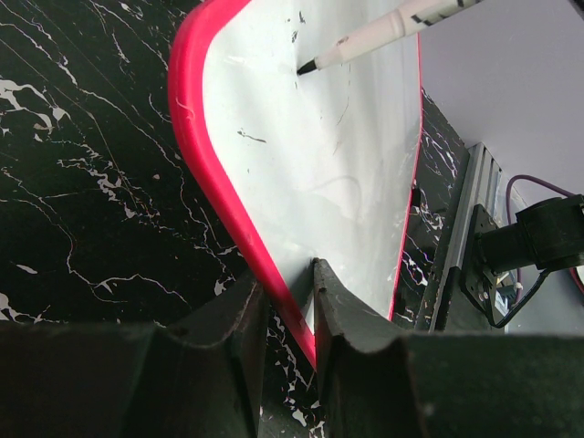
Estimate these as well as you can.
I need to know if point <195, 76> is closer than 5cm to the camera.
No

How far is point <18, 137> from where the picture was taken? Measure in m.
About 0.218m.

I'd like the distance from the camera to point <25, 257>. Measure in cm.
The depth is 19.8cm.

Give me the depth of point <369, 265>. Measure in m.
I'd estimate 0.244m.

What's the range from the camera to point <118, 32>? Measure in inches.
Estimated at 11.5in.

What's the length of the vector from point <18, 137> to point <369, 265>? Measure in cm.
roughly 23.8cm

